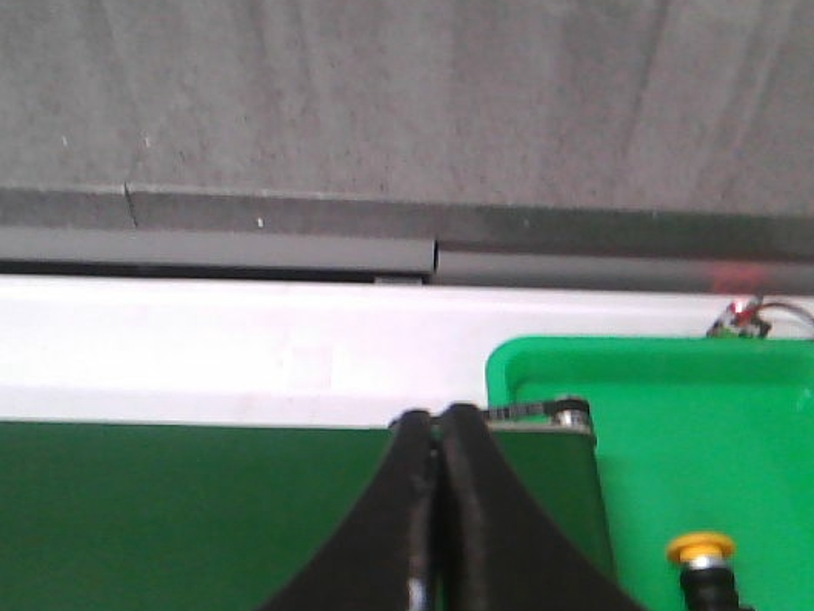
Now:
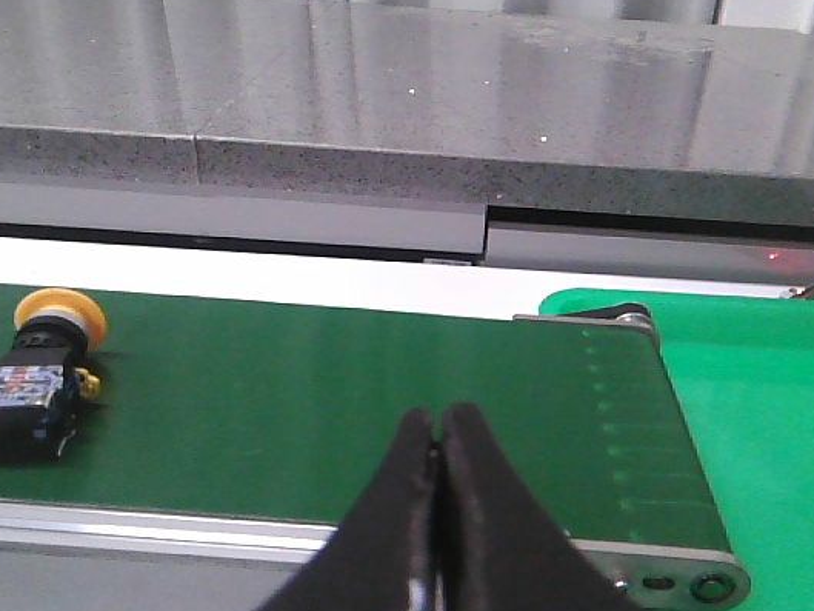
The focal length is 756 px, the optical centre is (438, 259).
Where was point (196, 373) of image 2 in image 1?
[148, 536]
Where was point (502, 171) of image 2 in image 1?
[450, 213]
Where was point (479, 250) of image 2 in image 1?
[429, 268]
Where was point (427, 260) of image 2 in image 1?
[377, 281]
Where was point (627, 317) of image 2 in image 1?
[567, 416]
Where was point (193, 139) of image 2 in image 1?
[124, 191]
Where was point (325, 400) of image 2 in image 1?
[275, 565]
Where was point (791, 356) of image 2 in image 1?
[726, 399]
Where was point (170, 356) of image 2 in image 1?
[121, 513]
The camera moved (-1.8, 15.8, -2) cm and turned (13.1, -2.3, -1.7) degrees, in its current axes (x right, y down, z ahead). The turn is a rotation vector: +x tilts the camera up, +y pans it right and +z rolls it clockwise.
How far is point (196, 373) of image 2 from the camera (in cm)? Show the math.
In image 1: (148, 536)
Lens distortion: small
Corrected for the turn = (148, 536) rotated by (-13.1, 2.3, 1.7) degrees = (139, 738)
Shift in y = 738 − 373 = 365 px
Pixels from centre = 738 − 259 = 479 px
Depth = (focal length × move down − pixels from centre × move ahead) ÷ shift = (756 × 15.8 − 479 × (-2)) ÷ 365 = (11944.8 − (-958)) ÷ 365 = 12902.8 ÷ 365 = 35.4 cm
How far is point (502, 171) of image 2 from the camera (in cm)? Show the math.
In image 1: (450, 213)
Lens distortion: small
Corrected for the turn = (450, 213) rotated by (-13.1, 2.3, 1.7) degrees = (480, 388)
Shift in y = 388 − 171 = 217 px
Pixels from centre = 388 − 259 = 129 px
Depth = (focal length × move down − pixels from centre × move ahead) ÷ shift = (756 × 15.8 − 129 × (-2)) ÷ 217 = (11944.8 − (-258)) ÷ 217 = 12202.8 ÷ 217 = 56.2 cm
